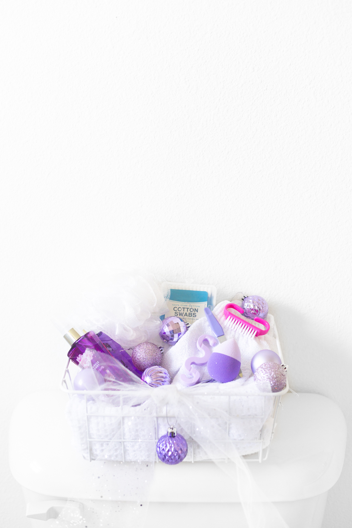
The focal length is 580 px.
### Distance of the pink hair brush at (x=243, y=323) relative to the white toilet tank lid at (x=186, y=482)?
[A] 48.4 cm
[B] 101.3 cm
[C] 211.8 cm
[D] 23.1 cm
[D]

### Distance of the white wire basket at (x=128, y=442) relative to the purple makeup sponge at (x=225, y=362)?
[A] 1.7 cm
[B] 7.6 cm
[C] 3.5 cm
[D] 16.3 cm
[D]

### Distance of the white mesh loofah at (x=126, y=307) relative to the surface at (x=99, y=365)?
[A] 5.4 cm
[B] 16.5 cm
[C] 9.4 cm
[C]

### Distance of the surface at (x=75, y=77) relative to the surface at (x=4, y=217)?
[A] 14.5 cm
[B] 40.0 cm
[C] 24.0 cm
[C]

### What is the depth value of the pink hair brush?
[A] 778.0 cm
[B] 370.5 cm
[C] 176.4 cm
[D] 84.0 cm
[D]

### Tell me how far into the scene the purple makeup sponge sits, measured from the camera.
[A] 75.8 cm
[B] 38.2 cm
[A]

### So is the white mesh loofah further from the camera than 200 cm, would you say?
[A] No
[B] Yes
[A]

